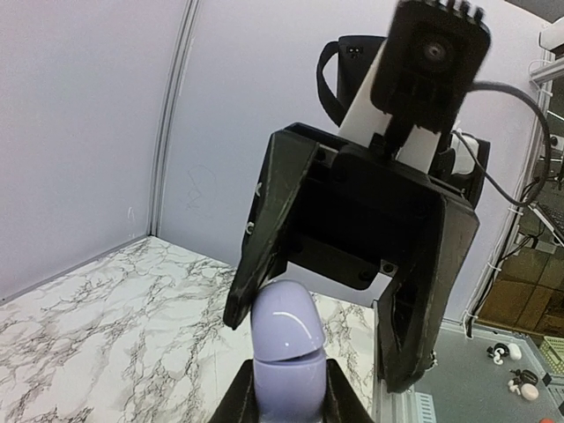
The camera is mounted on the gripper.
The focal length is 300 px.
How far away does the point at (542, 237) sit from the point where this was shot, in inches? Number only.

24.7

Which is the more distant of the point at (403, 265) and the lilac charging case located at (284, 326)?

point at (403, 265)

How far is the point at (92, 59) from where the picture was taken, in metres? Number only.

0.506

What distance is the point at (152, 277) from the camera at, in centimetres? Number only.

66.0

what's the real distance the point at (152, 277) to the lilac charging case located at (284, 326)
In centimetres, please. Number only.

68.1

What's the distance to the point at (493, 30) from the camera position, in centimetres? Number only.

53.8

